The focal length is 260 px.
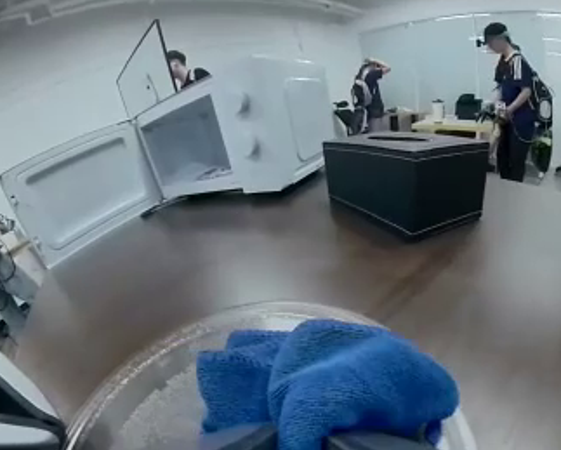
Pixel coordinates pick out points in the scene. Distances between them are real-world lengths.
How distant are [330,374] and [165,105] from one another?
68.6 centimetres

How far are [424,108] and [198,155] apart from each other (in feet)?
16.13

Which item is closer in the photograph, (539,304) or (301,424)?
(301,424)

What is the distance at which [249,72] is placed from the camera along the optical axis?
1.449 ft

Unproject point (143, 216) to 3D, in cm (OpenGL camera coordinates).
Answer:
(-38.1, 3.7, -70.7)

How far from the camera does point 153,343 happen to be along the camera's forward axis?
0.21 m

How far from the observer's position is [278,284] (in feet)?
0.82

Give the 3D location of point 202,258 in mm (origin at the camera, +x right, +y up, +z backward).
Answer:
(-106, -42, -349)

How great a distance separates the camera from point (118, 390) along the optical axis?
0.16 meters

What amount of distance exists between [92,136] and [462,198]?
768mm

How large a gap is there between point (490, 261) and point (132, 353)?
0.35 m

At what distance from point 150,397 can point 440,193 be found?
324 millimetres

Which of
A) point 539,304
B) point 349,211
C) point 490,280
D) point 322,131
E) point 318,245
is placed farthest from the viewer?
point 322,131

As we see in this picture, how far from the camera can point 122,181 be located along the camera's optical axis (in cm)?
67.4

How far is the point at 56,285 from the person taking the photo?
1.392ft

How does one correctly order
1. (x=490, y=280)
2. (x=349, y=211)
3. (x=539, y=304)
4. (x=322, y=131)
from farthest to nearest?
(x=322, y=131) > (x=349, y=211) > (x=490, y=280) > (x=539, y=304)

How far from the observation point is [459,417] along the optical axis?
3.38 inches

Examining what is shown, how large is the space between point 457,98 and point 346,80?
6.640 feet

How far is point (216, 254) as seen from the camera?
0.35 metres

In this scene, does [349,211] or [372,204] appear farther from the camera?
[349,211]

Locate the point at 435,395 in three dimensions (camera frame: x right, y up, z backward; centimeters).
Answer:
(6.7, -7.0, -8.5)

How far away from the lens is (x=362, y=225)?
0.33m
